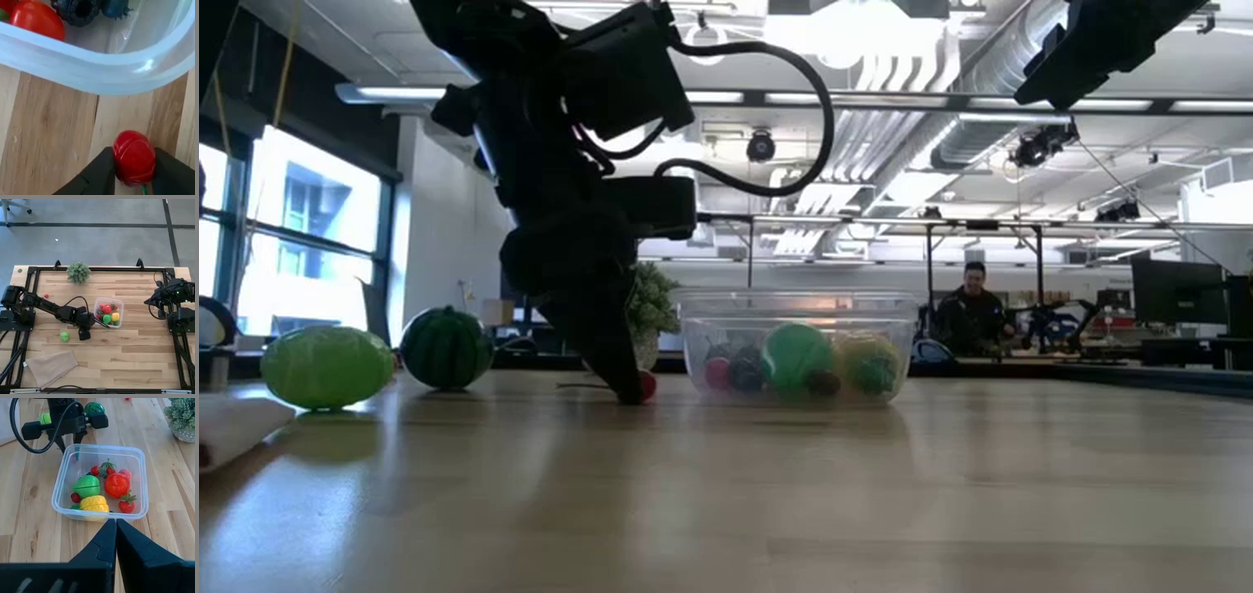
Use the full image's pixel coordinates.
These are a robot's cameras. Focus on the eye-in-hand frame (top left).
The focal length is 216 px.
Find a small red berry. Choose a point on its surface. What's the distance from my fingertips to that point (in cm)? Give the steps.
Where the fingertips would meet: pixel (136, 158), depth ≈ 11.0 cm
Small red berry: pixel (134, 158), depth ≈ 9.3 cm
Ahead = object depth - fingertip depth = 9.3 - 11.0 = -1.7 cm
Right of the fingertips ≈ -0.2 cm
Down from the fingertips ≈ -0.3 cm
Straight-line distance = √(ahead² + right² + down²) = √((-1.7)² + (-0.2)² + (-0.3)²) = 1.7 cm
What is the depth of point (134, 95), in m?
0.11
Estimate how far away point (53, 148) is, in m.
0.11
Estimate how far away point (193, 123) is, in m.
0.11
